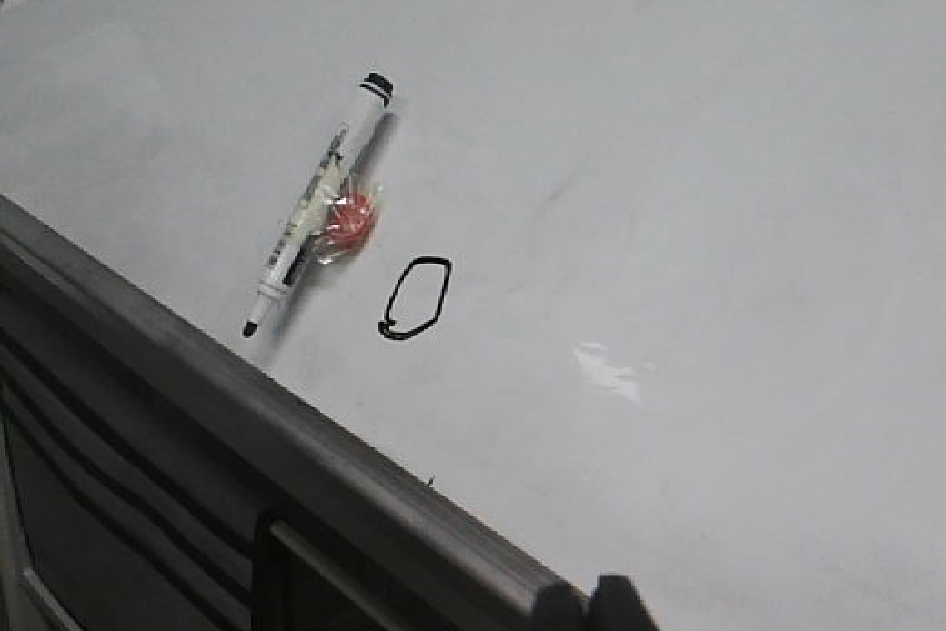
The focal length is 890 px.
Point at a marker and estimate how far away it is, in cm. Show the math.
Pixel: (288, 260)
Edges: (247, 337), (383, 78)
Apparent size = √((383 - 247)² + (337 - 78)²) = 293 px
Real size ≈ 13.8 cm
Depth = focal length × real size / apparent size = 890 × 13.8 / 293 = 41.9 cm
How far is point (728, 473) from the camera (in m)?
0.31
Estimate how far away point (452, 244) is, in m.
0.40
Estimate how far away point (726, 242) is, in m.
0.34
